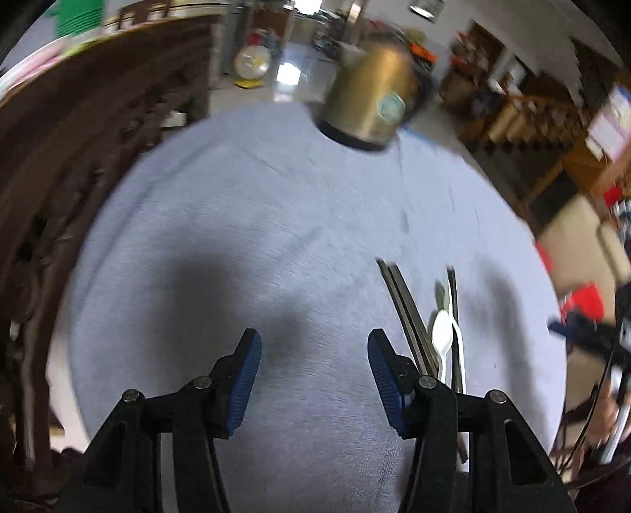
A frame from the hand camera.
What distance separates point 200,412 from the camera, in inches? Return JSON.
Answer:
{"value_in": 2.3}
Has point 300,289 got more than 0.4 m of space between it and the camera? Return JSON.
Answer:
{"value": false}
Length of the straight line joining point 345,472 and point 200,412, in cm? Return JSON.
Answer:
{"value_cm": 17.7}
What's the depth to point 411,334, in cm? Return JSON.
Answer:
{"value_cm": 24.3}
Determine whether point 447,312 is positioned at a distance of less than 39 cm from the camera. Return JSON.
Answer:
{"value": true}
